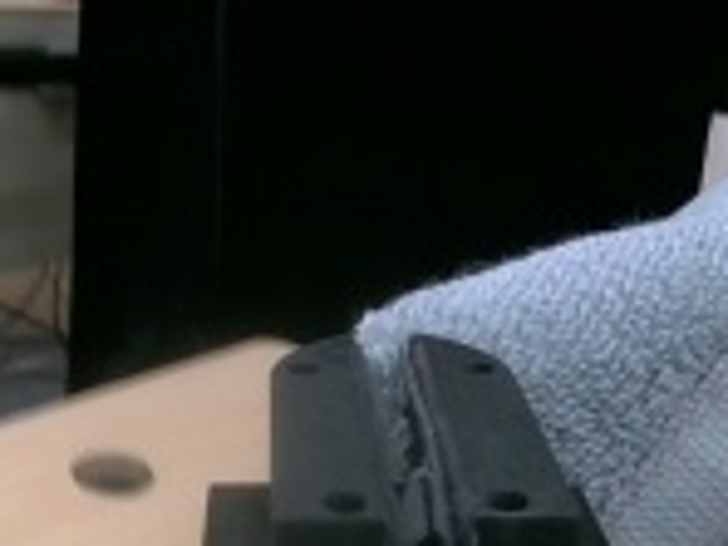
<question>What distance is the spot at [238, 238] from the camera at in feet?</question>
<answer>5.6 ft</answer>
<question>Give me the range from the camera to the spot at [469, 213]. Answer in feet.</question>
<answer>4.9 ft</answer>
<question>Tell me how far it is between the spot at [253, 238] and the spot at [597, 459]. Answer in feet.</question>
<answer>5.2 ft</answer>
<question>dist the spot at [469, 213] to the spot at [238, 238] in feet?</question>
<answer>1.4 ft</answer>
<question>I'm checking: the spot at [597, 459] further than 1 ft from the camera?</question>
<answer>No</answer>
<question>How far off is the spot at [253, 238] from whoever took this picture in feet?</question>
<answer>5.6 ft</answer>
